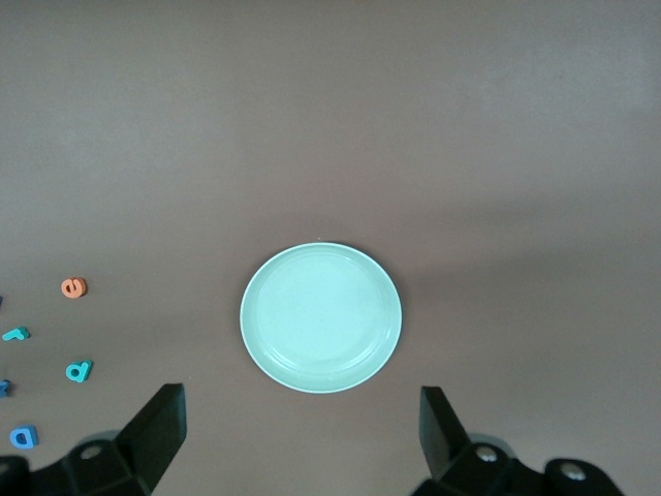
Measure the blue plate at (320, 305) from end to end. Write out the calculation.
Real span ≈ 19.8 cm
Edge pixels: (241, 318), (401, 318)
Span in the image = 401 − 241 = 160 px
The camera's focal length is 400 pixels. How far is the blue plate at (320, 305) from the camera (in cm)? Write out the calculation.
Distance from the camera = focal length × real span ÷ span in the image = 400 × 19.8 ÷ 160 = 49.5 cm
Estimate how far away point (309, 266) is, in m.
0.50
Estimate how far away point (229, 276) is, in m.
0.50
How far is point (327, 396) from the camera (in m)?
0.54
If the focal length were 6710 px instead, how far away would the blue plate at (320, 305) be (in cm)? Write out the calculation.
Distance from the camera = focal length × real span ÷ span in the image = 6710 × 19.8 ÷ 160 = 830.4 cm
